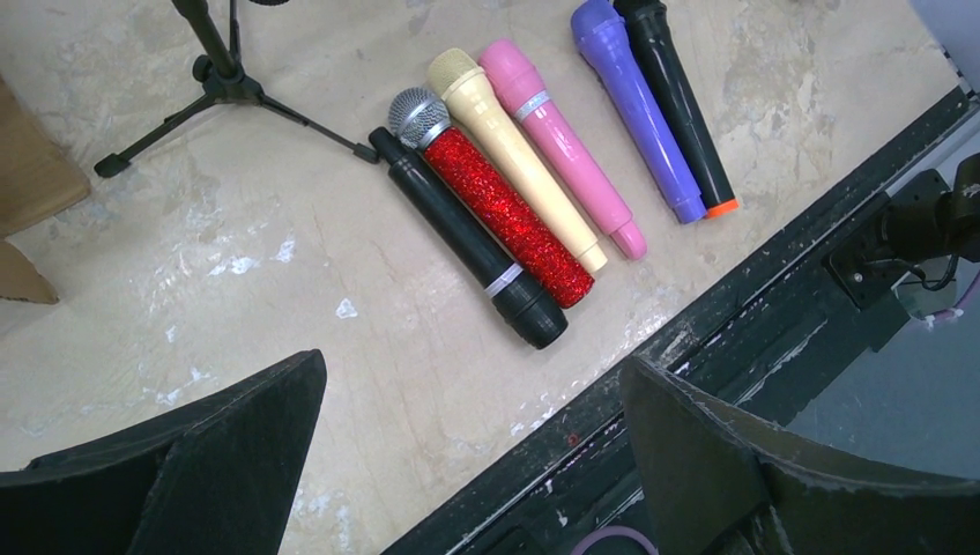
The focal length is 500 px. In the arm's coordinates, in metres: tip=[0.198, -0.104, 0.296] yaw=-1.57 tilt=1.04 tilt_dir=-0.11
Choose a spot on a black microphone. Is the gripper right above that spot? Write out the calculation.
Black microphone: pixel (525, 305)
Spot straight below the gripper: (420, 371)
Error right in the image: about 0.081 m
Error up in the image: about 0.054 m
Image right, in the arm's axes = (cos(yaw), sin(yaw)) = (cos(-1.57), sin(-1.57)) = (0.001, -1.000)
Image up, in the arm's axes = (-sin(yaw), cos(yaw)) = (1.000, 0.001)
Move = error right * image right + error up * image up = 0.081 * (0.001, -1.000) + 0.054 * (1.000, 0.001) = (0.054, -0.081) m
Target = tip + move = (0.198, -0.104) + (0.054, -0.081) = (0.252, -0.185) m
Distance to move = sqrt(0.054^2 + (-0.081)^2) = 0.097 m
Lined up (within 0.02 m)? 0.097 >= 0.02, so no
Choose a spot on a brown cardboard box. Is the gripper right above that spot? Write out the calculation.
Brown cardboard box: pixel (42, 184)
Spot straight below the gripper: (420, 371)
Error right in the image: about -0.295 m
Error up in the image: about 0.137 m
Image right, in the arm's axes = (cos(yaw), sin(yaw)) = (cos(-1.57), sin(-1.57)) = (0.001, -1.000)
Image up, in the arm's axes = (-sin(yaw), cos(yaw)) = (1.000, 0.001)
Move = error right * image right + error up * image up = -0.295 * (0.001, -1.000) + 0.137 * (1.000, 0.001) = (0.137, 0.295) m
Target = tip + move = (0.198, -0.104) + (0.137, 0.295) = (0.335, 0.191) m
Distance to move = sqrt(0.137^2 + 0.295^2) = 0.325 m
Lined up (within 0.02 m)? 0.325 >= 0.02, so no
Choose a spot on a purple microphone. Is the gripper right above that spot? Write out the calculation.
Purple microphone: pixel (596, 22)
Spot straight below the gripper: (420, 371)
Error right in the image: about 0.147 m
Error up in the image: about 0.320 m
Image right, in the arm's axes = (cos(yaw), sin(yaw)) = (cos(-1.57), sin(-1.57)) = (0.001, -1.000)
Image up, in the arm's axes = (-sin(yaw), cos(yaw)) = (1.000, 0.001)
Move = error right * image right + error up * image up = 0.147 * (0.001, -1.000) + 0.320 * (1.000, 0.001) = (0.320, -0.147) m
Target = tip + move = (0.198, -0.104) + (0.320, -0.147) = (0.518, -0.251) m
Distance to move = sqrt(0.320^2 + (-0.147)^2) = 0.352 m
Lined up (within 0.02 m)? 0.352 >= 0.02, so no
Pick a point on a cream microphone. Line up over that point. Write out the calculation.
Cream microphone: pixel (458, 80)
Spot straight below the gripper: (420, 371)
Error right in the image: about 0.019 m
Error up in the image: about 0.242 m
Image right, in the arm's axes = (cos(yaw), sin(yaw)) = (cos(-1.57), sin(-1.57)) = (0.001, -1.000)
Image up, in the arm's axes = (-sin(yaw), cos(yaw)) = (1.000, 0.001)
Move = error right * image right + error up * image up = 0.019 * (0.001, -1.000) + 0.242 * (1.000, 0.001) = (0.242, -0.019) m
Target = tip + move = (0.198, -0.104) + (0.242, -0.019) = (0.440, -0.123) m
Distance to move = sqrt(0.242^2 + (-0.019)^2) = 0.243 m
Lined up before moving (within 0.02 m)? 0.243 >= 0.02, so no
